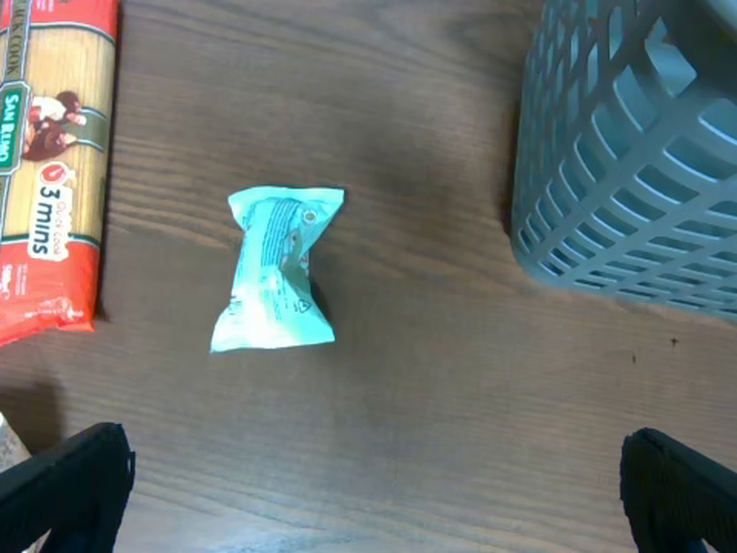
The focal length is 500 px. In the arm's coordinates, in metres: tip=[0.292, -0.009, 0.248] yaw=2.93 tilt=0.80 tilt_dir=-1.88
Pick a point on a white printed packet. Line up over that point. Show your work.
White printed packet: pixel (271, 320)
Where the gripper would land: (334, 453)
Gap right in the picture ≈ -0.046 m
Gap up in the picture ≈ 0.081 m
Picture right, in the arm's axes = (cos(yaw), sin(yaw)) = (cos(2.93), sin(2.93)) = (-0.978, 0.210)
Picture up, in the arm's axes = (-sin(yaw), cos(yaw)) = (-0.210, -0.978)
Move = gap right * picture right + gap up * picture up = -0.046 * (-0.978, 0.210) + 0.081 * (-0.210, -0.978) = (0.028, -0.089) m
Goal = tip + move = (0.292, -0.009) + (0.028, -0.089) = (0.320, -0.098) m
Distance to move = sqrt(0.028^2 + (-0.089)^2) = 0.093 m
Already lined up (within 0.02 m)? 0.093 >= 0.02, so no
